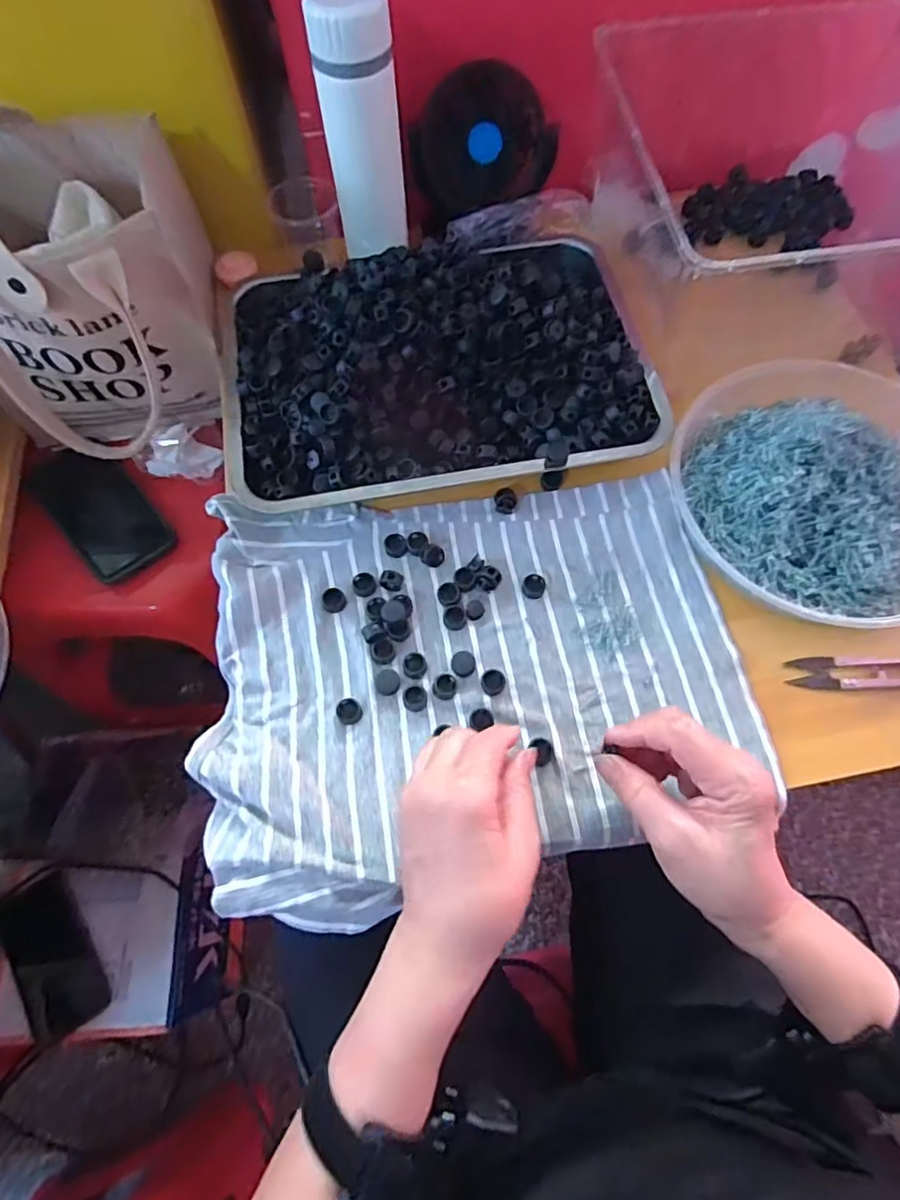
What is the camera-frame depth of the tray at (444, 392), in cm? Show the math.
Edge pixels: (224, 448), (658, 378)
Actual size parallel to the image plane ≈ 35.8 cm
Size in pixels = sqrt((658 - 224)^2 + (448 - 378)^2) = 440 px
Focal length ≈ 600 px
Depth = focal length * actual size / size in pixels = 600 * 35.8 / 440 = 48.8 cm
